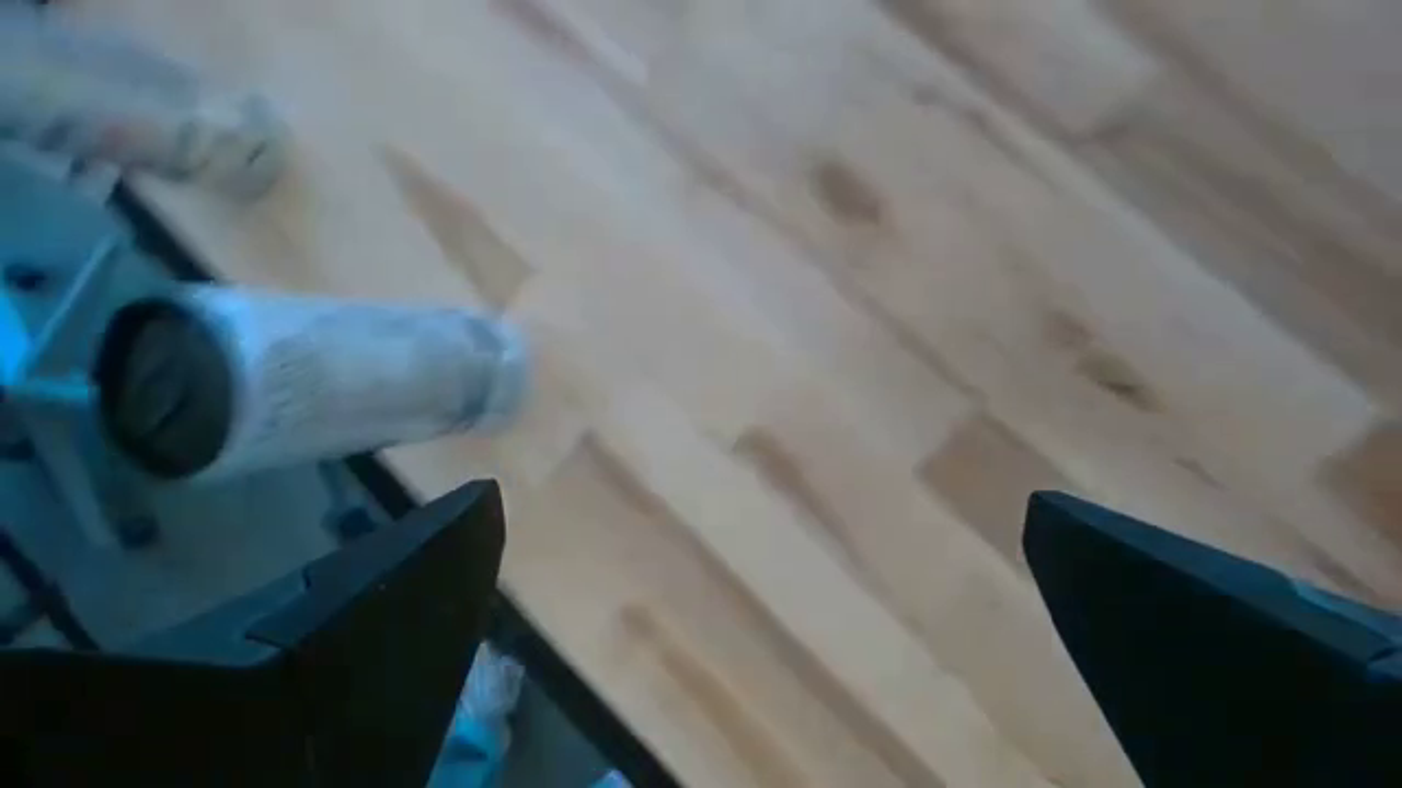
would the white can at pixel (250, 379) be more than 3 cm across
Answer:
Yes.
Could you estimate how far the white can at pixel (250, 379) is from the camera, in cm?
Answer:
It's about 19.5 cm away.
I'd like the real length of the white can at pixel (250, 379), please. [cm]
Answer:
Looks like 16.2 cm.
